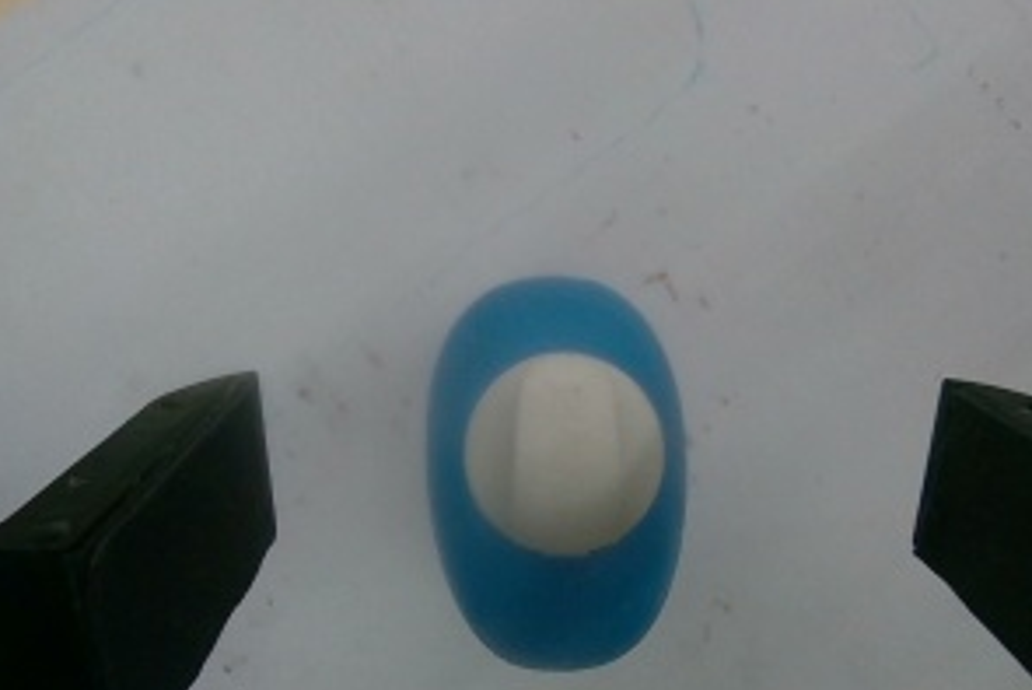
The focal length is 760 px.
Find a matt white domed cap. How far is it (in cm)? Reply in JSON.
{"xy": [561, 453], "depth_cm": 11.6}
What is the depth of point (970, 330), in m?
0.316
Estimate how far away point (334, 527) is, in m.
0.310
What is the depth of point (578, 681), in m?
0.307
